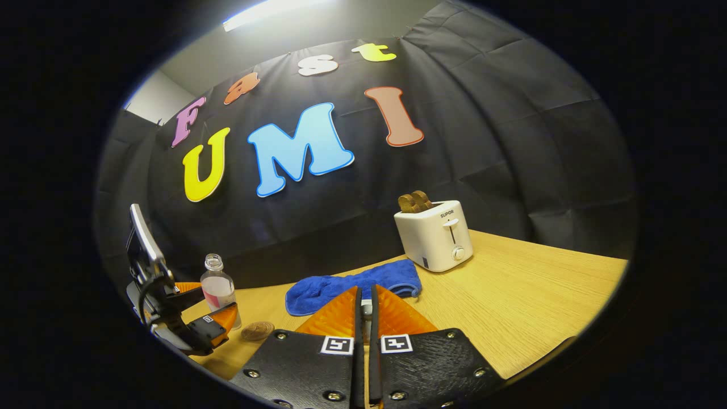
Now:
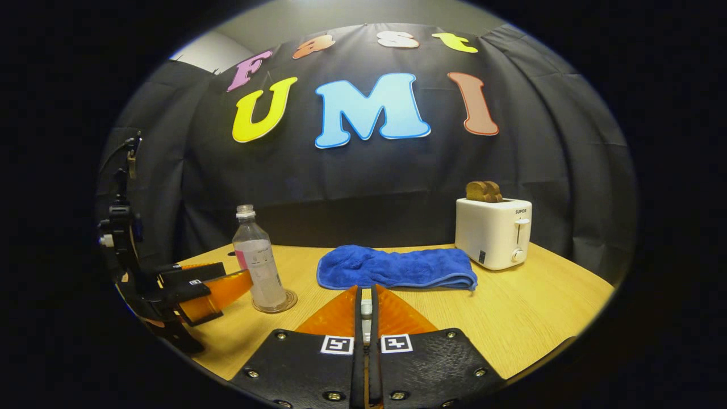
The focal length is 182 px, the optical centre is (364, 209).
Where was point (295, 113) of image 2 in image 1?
[234, 165]
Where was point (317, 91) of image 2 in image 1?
[249, 139]
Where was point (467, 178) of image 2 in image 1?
[400, 191]
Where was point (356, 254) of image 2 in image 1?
[314, 284]
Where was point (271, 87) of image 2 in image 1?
[209, 141]
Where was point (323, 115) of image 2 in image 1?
[258, 164]
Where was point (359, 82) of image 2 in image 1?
[284, 122]
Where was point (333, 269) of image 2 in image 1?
[297, 300]
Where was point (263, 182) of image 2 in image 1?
[224, 235]
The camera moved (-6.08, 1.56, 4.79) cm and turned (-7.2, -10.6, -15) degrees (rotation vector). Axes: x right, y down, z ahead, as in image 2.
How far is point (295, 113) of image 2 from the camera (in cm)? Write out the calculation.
In image 1: (234, 165)
Lens distortion: too large to triangulate
Depth by eye: about 45.6 cm
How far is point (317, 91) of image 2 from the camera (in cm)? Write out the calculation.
In image 1: (249, 139)
Lens distortion: too large to triangulate
Depth by eye: about 44.4 cm
